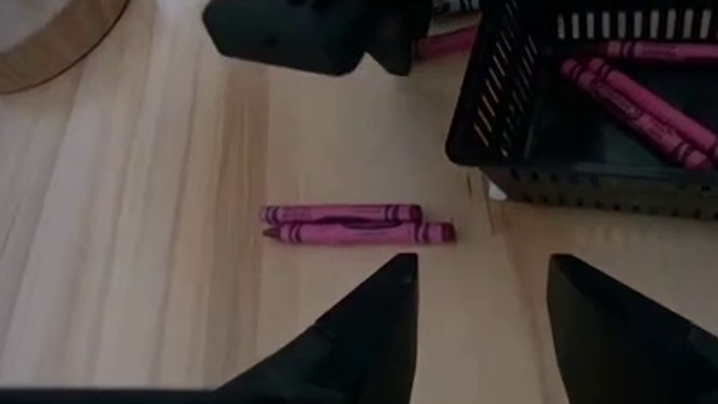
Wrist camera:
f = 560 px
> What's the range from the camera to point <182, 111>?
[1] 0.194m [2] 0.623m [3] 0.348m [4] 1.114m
3
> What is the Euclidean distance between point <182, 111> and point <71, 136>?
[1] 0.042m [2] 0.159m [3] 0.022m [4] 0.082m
4
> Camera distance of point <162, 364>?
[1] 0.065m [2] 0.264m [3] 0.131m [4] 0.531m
2
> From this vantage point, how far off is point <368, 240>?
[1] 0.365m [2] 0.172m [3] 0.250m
3
